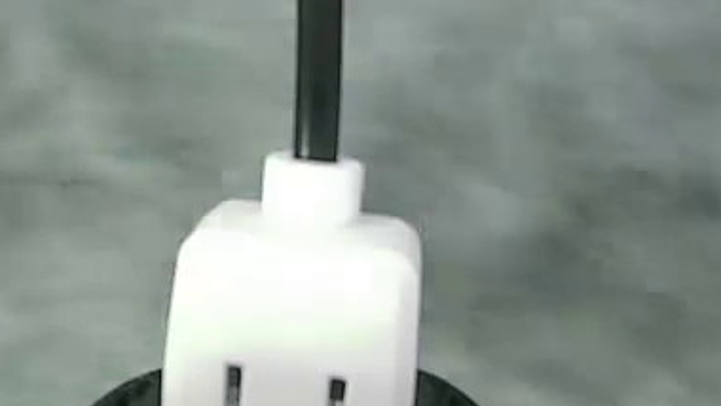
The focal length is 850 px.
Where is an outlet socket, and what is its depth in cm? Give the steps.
Position in the image: (296, 357)
Edge pixels: (164, 367), (414, 397)
Apparent span = √((414 - 164)² + (397 - 367)²) = 252 px
Physical span ≈ 3.1 cm
Depth = focal length · physical span / apparent span = 850 · 3.1 / 252 = 10.5 cm
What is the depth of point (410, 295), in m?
0.101
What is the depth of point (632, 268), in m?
0.158
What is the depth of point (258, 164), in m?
0.154
